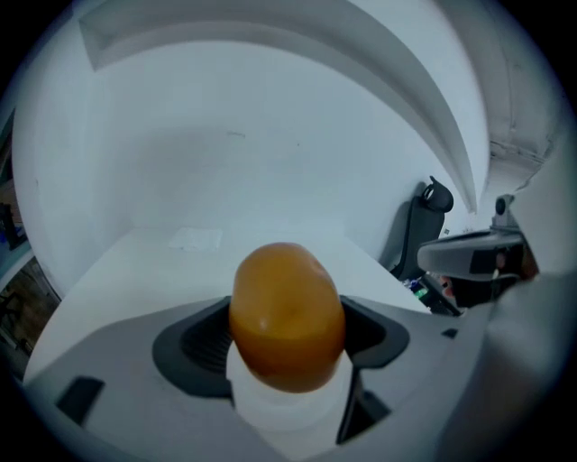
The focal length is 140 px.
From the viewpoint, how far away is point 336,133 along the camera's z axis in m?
0.370

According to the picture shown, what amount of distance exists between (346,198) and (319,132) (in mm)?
259

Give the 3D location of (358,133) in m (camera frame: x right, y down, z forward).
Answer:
(0.245, -0.340, 0.387)

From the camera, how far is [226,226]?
16.10 inches

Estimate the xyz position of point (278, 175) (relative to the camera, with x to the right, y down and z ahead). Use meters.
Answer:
(-0.031, -0.165, 0.387)

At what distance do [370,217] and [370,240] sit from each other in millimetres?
144

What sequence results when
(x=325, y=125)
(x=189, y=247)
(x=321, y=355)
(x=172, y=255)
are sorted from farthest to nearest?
(x=325, y=125)
(x=189, y=247)
(x=172, y=255)
(x=321, y=355)

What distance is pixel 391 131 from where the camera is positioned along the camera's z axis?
1.347 ft

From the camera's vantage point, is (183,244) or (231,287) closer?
(231,287)

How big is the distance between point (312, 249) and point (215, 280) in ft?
0.904

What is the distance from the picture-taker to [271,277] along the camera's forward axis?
0.244 ft

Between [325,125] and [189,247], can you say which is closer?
[189,247]

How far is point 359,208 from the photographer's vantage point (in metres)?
0.533

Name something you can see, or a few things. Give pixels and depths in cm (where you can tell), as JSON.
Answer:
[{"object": "white table", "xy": [179, 263], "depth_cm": 25.4}, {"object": "food", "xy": [287, 316]}]

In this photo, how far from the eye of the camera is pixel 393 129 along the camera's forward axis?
408 millimetres

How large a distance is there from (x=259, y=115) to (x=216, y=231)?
0.359 metres

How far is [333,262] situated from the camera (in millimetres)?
369

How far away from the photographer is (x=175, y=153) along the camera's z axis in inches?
10.82
